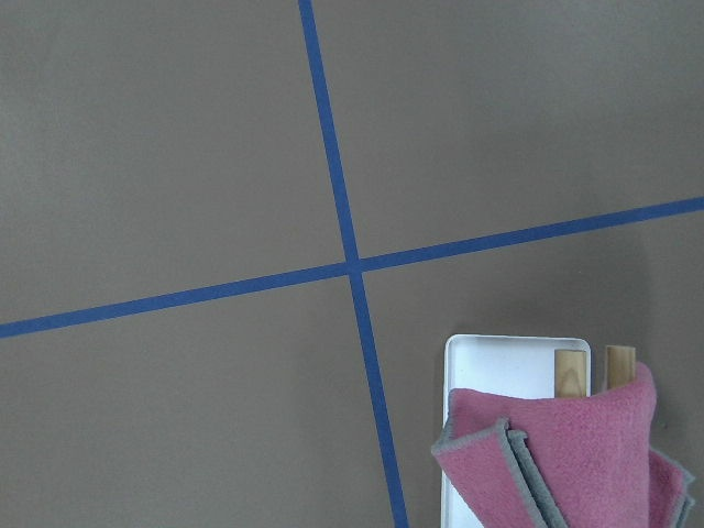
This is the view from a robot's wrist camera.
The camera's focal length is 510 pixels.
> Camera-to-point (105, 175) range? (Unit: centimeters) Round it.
I'd estimate 39 cm.
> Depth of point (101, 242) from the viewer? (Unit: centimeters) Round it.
39 cm or so.
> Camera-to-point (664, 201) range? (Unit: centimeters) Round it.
Roughly 40 cm.
